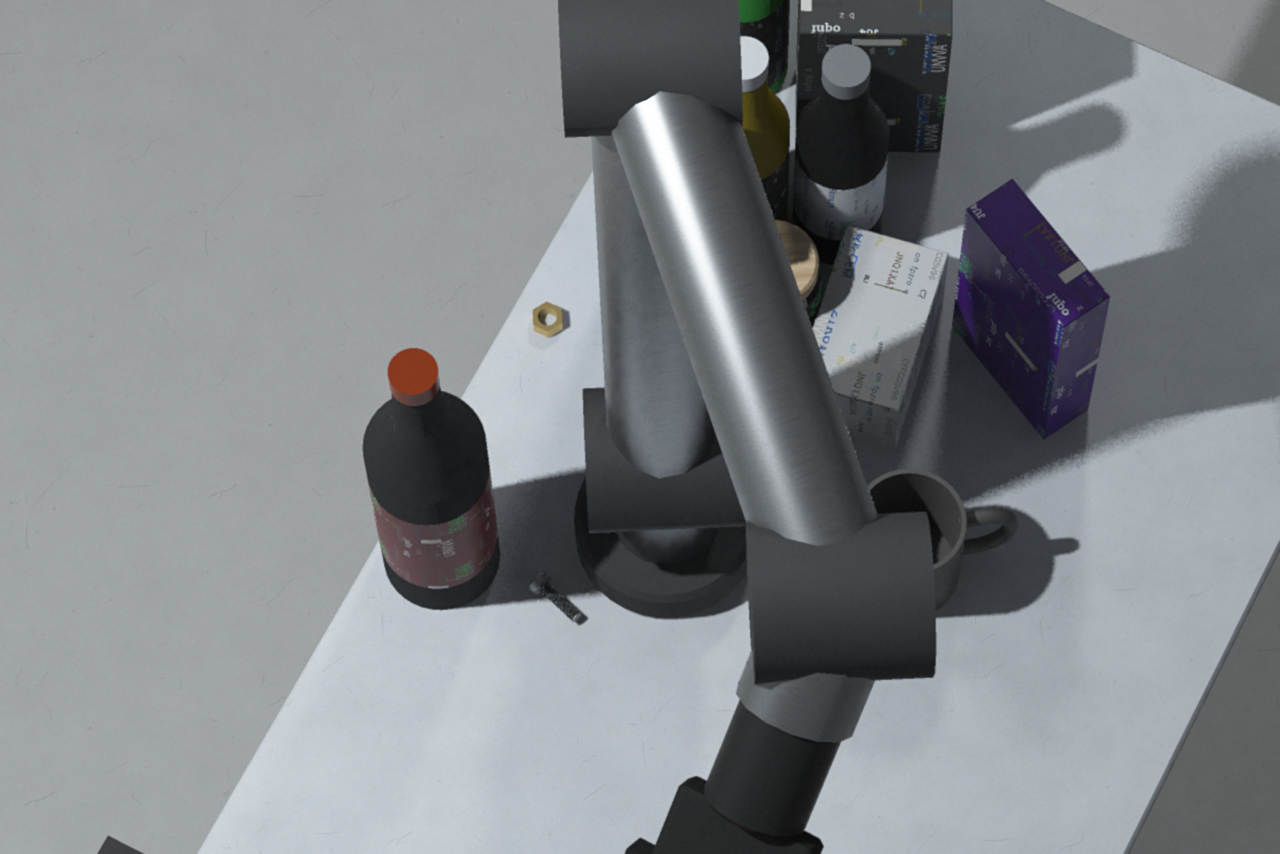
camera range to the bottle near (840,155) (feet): 9
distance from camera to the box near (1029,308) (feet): 9
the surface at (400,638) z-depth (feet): 9
